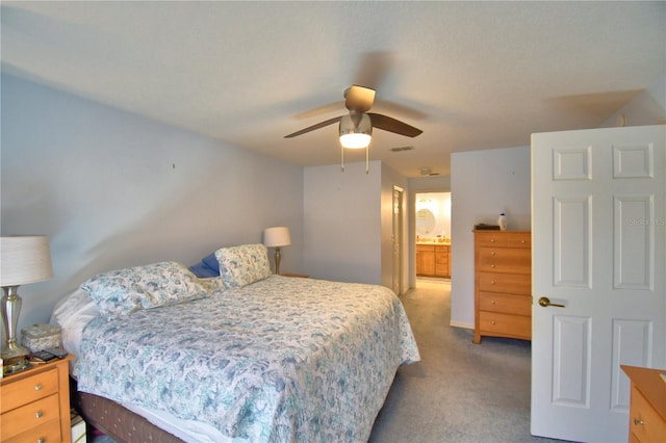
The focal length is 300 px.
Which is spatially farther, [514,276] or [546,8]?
[514,276]

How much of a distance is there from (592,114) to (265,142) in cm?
319

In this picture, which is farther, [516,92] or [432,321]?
[432,321]

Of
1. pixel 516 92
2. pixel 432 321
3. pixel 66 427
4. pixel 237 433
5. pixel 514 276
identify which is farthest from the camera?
pixel 432 321

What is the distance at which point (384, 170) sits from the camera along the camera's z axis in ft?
15.7

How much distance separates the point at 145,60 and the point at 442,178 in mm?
5540

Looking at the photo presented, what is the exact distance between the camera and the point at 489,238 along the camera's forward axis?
354cm

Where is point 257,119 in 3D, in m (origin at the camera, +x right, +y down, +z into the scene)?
(-0.69, -0.93, 2.72)

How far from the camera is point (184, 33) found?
1483mm

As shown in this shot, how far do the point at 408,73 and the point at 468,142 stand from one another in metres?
2.06

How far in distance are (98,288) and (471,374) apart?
3.17m

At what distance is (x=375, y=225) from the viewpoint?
467 cm

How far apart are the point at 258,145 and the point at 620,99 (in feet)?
11.1

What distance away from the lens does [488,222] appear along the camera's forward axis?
13.0 feet

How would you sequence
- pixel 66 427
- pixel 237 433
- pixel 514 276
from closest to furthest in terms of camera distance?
pixel 237 433 < pixel 66 427 < pixel 514 276

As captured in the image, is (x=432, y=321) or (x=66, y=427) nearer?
(x=66, y=427)

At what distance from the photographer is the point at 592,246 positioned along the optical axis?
1852 mm

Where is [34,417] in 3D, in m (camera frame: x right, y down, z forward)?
(-1.60, 1.05, 1.60)

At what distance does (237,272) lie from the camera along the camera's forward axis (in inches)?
115

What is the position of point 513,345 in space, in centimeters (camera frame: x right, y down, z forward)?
(213, 147, 353)

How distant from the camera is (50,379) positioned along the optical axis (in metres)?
1.67

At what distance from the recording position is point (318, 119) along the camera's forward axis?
270 centimetres

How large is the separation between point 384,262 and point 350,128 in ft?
10.4
